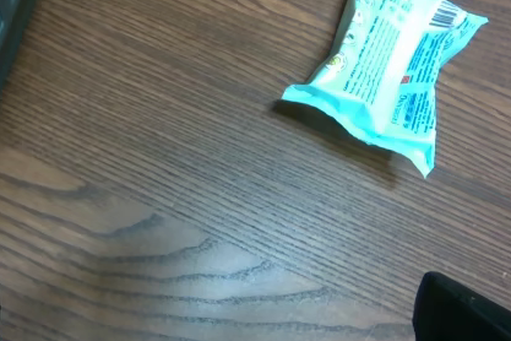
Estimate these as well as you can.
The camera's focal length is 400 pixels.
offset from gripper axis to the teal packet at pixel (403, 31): Right: 11.8 centimeters, then up: 3.6 centimeters.
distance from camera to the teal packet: 22.9 centimeters.
